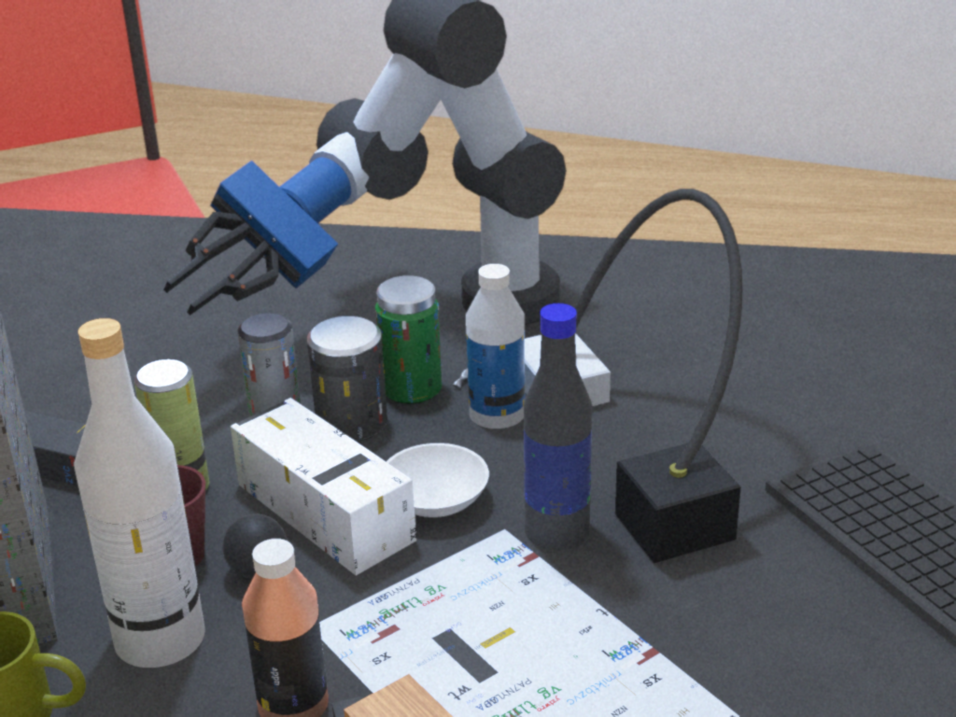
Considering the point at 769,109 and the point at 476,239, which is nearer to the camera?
the point at 476,239

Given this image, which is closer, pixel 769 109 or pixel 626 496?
pixel 626 496

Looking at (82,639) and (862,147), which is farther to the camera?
(862,147)

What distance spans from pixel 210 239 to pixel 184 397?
0.58 m

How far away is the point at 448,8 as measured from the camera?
1.36m

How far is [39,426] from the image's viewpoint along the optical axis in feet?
4.50

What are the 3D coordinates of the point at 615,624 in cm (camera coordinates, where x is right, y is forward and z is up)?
(11.6, 116.2, -22.4)

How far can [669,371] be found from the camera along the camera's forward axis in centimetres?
150.1

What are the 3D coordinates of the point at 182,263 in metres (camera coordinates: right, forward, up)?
(-0.376, 1.749, 0.120)

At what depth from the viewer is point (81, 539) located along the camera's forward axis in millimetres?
1279

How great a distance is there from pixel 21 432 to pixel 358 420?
13.25 inches

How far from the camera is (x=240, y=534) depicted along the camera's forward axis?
3.921ft

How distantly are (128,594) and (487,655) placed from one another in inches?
11.59

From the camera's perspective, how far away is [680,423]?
55.70 inches

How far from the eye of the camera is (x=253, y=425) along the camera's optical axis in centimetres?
130.6

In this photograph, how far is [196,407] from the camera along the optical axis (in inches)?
50.77

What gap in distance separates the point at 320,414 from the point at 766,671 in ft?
1.71
